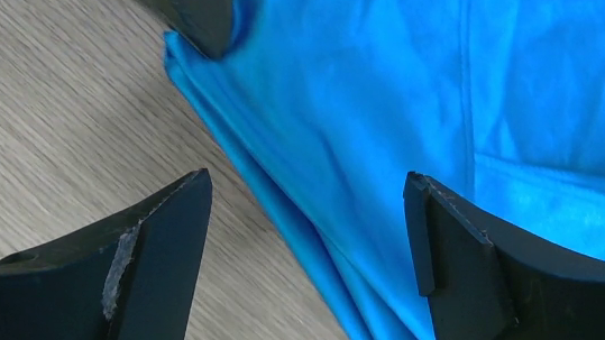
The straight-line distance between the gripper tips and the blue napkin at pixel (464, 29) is 13.9 cm.
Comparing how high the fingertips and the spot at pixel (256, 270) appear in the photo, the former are higher.
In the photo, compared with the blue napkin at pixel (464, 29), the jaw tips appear lower.
